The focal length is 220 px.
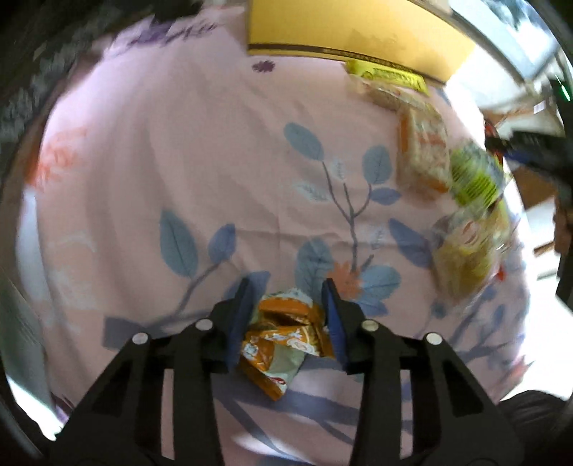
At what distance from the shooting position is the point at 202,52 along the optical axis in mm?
192

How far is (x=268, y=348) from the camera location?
0.100 m

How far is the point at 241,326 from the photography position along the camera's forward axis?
8.9 centimetres

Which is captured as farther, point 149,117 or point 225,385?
point 149,117

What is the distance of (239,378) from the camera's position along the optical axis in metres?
0.105

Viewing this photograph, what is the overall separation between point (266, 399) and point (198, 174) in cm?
15.4

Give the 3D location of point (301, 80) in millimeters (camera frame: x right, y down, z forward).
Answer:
(14, -151, 187)

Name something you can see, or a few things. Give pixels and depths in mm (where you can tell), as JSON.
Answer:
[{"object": "crumpled orange snack packet", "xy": [282, 333], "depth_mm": 97}, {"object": "orange-and-white pack", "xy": [423, 151], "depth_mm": 149}, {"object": "pink floral tablecloth", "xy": [161, 161], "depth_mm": 140}, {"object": "green pack", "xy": [476, 176]}]

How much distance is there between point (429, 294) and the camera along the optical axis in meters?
0.136

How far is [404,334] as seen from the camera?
0.125 m

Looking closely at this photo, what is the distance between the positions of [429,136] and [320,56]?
0.163m

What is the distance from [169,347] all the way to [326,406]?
10.5 cm

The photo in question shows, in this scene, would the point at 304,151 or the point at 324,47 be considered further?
the point at 324,47

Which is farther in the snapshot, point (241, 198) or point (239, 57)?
point (239, 57)

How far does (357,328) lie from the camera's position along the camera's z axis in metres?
0.078

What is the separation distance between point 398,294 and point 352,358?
0.088 metres

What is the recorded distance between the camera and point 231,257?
12.8 centimetres

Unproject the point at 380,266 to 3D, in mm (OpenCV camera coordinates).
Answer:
(64, 25, 138)
